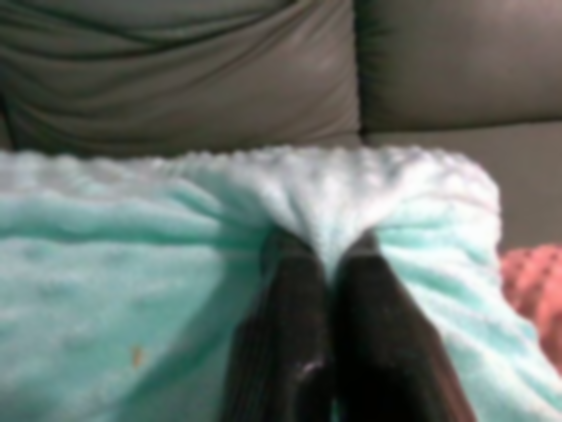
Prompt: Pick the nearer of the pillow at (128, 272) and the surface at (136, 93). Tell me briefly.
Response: The pillow at (128, 272), I think.

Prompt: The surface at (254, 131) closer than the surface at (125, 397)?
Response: No

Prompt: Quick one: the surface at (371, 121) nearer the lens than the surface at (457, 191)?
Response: No

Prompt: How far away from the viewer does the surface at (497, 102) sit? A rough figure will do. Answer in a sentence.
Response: Its depth is about 50 cm.

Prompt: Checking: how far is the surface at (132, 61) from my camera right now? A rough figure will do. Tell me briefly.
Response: About 45 cm from the camera.

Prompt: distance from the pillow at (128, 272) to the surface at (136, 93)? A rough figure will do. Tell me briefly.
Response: Straight line: 42 cm.

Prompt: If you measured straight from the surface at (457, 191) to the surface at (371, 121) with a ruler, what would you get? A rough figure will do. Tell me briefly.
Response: About 44 cm, straight-line.

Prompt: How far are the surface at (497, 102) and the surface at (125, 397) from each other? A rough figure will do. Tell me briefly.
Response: approx 57 cm

